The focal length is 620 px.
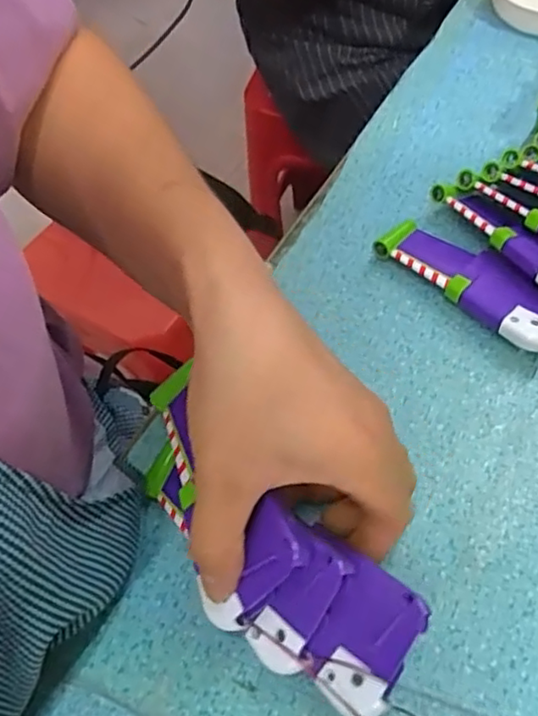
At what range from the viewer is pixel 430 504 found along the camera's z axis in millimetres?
297

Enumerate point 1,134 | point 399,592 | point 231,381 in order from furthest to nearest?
point 1,134 → point 399,592 → point 231,381

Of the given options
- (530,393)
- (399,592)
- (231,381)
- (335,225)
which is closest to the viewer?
(231,381)

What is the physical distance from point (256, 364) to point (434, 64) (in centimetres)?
38.2

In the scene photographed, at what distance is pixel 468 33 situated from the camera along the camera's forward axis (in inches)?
19.71

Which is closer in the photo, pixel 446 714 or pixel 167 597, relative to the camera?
pixel 446 714

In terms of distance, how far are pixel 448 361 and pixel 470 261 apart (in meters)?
0.07

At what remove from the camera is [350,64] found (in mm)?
715

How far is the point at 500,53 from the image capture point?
1.565ft

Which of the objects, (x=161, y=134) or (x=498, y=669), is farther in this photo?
(x=161, y=134)

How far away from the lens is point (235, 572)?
0.25m

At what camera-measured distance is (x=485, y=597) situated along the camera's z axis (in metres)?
0.27

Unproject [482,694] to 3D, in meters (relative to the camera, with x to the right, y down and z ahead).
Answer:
(0.089, 0.140, 0.252)

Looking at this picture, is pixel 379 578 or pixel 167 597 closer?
pixel 379 578

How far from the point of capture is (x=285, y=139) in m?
0.91

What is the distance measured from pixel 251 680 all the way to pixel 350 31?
0.68 metres

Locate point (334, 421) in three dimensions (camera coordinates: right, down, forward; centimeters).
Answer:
(2.5, 2.3, 22.9)

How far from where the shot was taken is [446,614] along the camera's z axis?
0.885ft

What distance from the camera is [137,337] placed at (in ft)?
2.58

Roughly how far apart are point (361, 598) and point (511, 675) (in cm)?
7.2

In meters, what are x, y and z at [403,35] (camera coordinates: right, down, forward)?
(0.158, -0.373, 0.700)

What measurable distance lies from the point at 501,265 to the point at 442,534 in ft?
0.53
